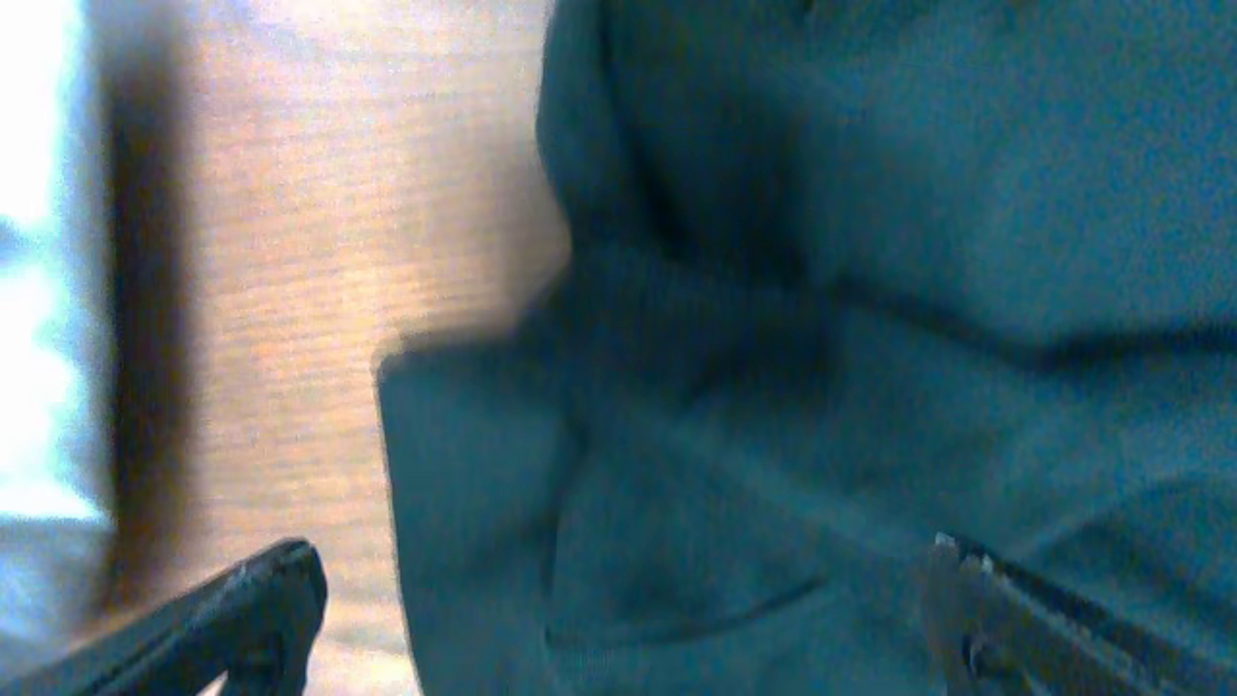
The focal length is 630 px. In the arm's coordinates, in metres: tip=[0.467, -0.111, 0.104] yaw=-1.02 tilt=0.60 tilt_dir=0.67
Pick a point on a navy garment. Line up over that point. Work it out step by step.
Navy garment: pixel (874, 341)
Spot straight below the gripper: (645, 501)
Error right in the picture ≈ 0.073 m
Error up in the picture ≈ 0.052 m
Picture right, in the arm's axes = (cos(yaw), sin(yaw)) = (cos(-1.02), sin(-1.02)) = (0.523, -0.852)
Picture up, in the arm's axes = (-sin(yaw), cos(yaw)) = (0.852, 0.523)
Move = error right * picture right + error up * picture up = 0.073 * (0.523, -0.852) + 0.052 * (0.852, 0.523) = (0.082, -0.035) m
Target = tip + move = (0.467, -0.111) + (0.082, -0.035) = (0.549, -0.146) m
Distance to move = sqrt(0.082^2 + (-0.035)^2) = 0.089 m
Lined up before the move (within 0.02 m)? 0.089 >= 0.02, so no
